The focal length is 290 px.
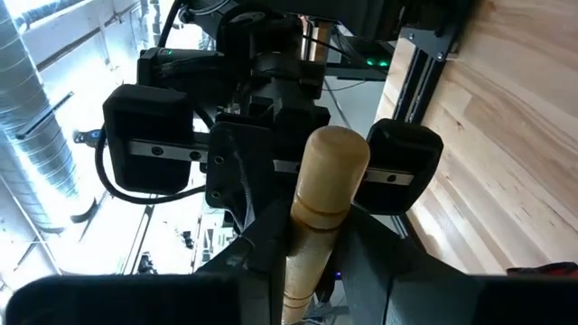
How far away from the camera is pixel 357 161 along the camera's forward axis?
0.244ft

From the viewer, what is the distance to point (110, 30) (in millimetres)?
3847

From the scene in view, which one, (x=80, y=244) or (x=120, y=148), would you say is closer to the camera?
(x=120, y=148)

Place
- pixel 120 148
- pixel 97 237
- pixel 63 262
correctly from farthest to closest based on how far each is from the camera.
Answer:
pixel 97 237
pixel 63 262
pixel 120 148

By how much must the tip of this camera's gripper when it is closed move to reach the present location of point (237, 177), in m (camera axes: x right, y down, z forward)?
(-0.038, -0.012, 0.045)

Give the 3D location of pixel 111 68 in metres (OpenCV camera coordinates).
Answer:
(-2.410, -1.301, 3.899)

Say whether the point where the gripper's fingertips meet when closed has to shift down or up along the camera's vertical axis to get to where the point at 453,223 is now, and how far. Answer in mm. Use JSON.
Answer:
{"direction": "down", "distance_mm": 76}

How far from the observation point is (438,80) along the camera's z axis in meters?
0.51

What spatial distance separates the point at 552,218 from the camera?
31.7cm

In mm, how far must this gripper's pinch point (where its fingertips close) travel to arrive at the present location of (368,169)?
78

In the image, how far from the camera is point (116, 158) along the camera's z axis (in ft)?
0.51

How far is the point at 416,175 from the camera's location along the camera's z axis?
181mm

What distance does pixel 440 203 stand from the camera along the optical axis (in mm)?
506

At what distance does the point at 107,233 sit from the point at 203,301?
414.4 cm

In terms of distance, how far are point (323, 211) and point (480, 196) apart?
42.7 centimetres

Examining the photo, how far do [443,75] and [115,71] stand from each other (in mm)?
4537

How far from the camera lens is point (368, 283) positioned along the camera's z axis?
6.9 centimetres

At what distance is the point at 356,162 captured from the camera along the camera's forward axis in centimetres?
7.4

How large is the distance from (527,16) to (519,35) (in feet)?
0.07

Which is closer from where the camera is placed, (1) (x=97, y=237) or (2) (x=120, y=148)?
(2) (x=120, y=148)

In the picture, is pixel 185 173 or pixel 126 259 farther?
pixel 126 259

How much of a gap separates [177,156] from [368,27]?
39.8 cm

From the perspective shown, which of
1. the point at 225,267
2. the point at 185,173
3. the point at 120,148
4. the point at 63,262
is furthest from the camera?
the point at 63,262

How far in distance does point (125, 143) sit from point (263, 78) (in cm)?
9.7

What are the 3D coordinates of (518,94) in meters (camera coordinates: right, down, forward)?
(0.280, -0.087, 0.355)

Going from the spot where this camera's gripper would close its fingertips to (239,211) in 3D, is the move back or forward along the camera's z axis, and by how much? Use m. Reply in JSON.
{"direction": "forward", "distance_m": 0.049}

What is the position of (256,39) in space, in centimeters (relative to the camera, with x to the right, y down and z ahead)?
(-2.9, -10.8, 25.1)
